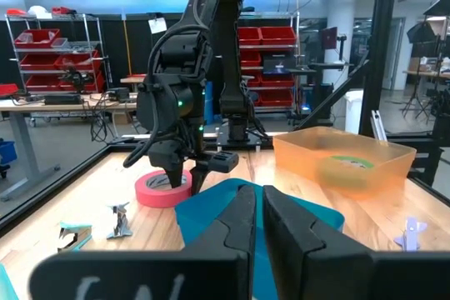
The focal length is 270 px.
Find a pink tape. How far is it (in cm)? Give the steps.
Position in the image: (152, 198)
Edge pixels: (135, 190), (190, 188)
Apparent span = sqrt((190 - 135)^2 + (190 - 188)^2) = 55 px
Real span: about 9.9 cm
Distance = focal length * real span / apparent span = 270 * 9.9 / 55 = 48.6 cm
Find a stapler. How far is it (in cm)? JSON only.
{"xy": [78, 229], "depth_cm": 40.5}
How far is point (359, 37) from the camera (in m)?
3.564
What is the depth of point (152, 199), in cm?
47.1
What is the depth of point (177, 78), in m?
0.380
